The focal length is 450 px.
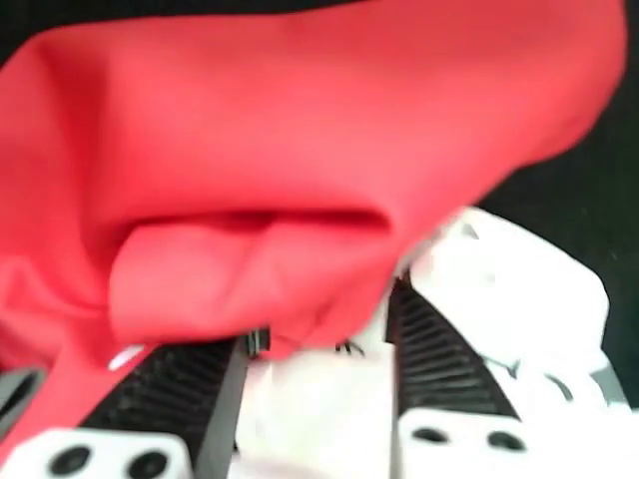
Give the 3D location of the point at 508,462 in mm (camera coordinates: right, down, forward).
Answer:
(31, 36, 70)

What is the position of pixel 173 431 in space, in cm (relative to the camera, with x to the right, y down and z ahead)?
(-2.3, 3.4, 7.9)

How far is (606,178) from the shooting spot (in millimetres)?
135

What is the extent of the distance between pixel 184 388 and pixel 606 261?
5.06 inches

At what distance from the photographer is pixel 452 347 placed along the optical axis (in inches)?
3.89

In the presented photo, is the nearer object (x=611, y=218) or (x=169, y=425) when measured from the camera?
(x=169, y=425)

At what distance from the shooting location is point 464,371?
9.1 cm

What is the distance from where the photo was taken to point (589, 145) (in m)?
0.133

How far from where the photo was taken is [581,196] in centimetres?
13.7

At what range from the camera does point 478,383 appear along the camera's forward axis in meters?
0.088

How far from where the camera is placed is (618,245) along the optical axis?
0.456 ft

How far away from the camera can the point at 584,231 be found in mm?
139

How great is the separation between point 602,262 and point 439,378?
0.277 ft

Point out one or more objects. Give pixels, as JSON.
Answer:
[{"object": "red shirt", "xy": [301, 150]}, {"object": "white shirt", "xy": [319, 409]}]

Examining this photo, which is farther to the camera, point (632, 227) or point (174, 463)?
point (632, 227)

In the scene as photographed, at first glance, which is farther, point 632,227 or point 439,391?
point 632,227

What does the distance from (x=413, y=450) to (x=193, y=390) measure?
0.142 ft

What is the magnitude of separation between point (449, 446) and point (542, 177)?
9.4 cm
